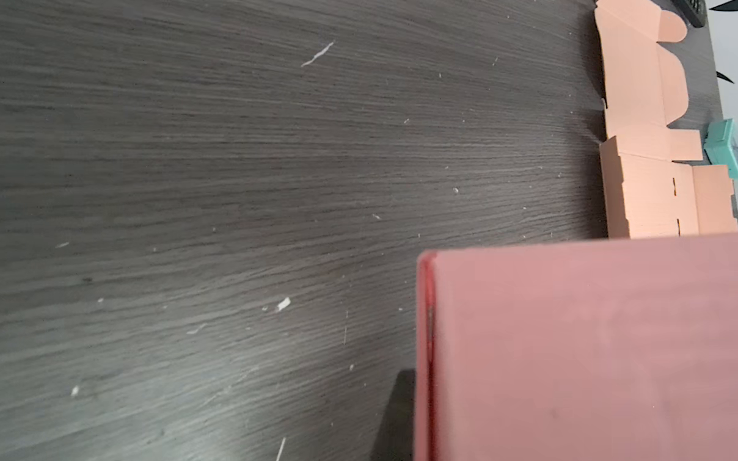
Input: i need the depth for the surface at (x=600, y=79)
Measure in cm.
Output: 35.8 cm
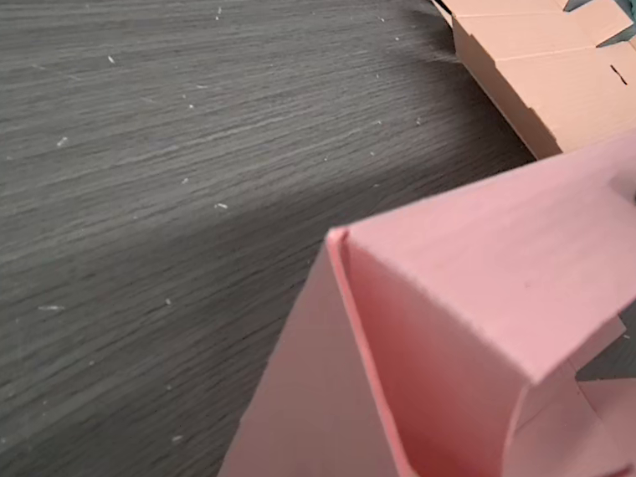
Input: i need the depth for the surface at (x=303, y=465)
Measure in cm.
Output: 10.4 cm
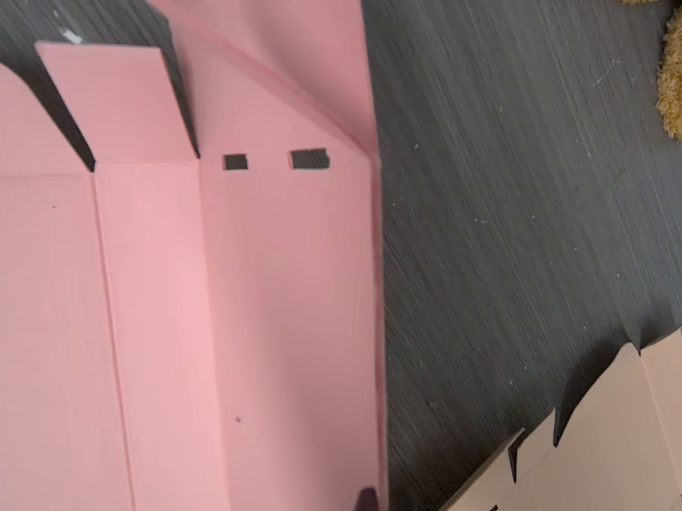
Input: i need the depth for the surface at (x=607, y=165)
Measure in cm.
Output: 29.7 cm
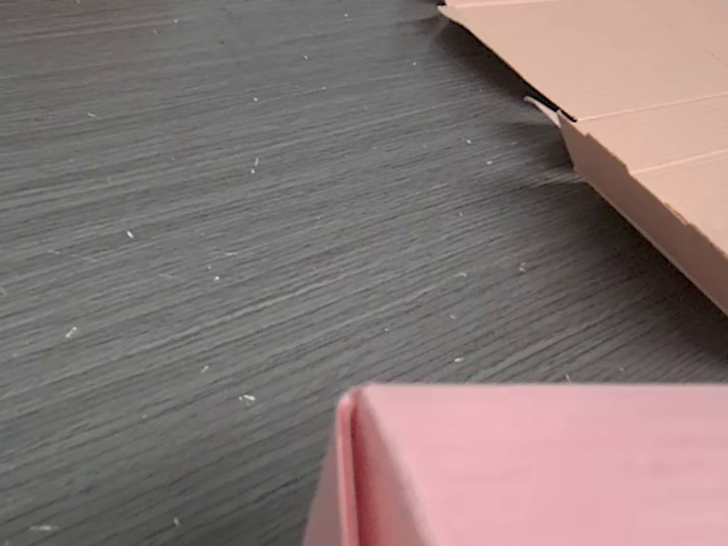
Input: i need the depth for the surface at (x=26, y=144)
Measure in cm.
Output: 24.8 cm
